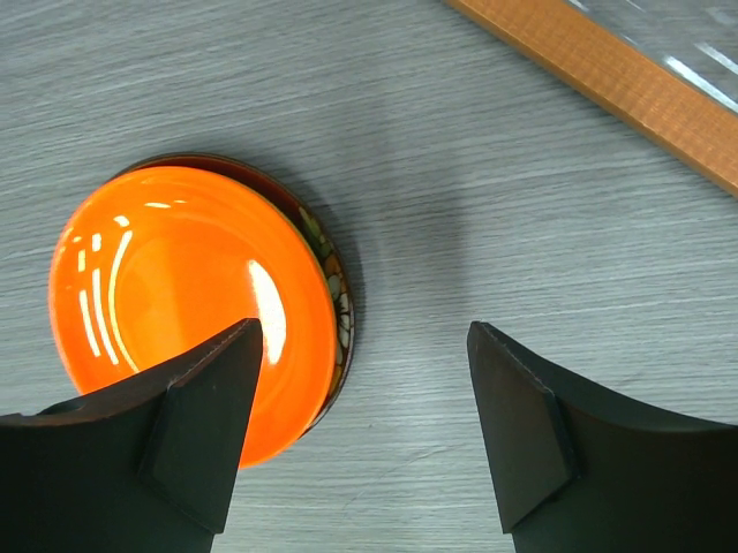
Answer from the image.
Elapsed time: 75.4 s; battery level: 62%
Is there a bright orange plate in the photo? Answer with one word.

Yes

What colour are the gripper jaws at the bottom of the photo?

The gripper jaws are black.

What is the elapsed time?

The elapsed time is 75.4 s.

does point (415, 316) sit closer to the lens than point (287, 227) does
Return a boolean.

false

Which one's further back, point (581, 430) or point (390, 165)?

point (390, 165)

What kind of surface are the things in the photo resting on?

They are resting on a grey surface with a wood-grain look.

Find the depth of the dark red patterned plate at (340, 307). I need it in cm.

~20.6 cm

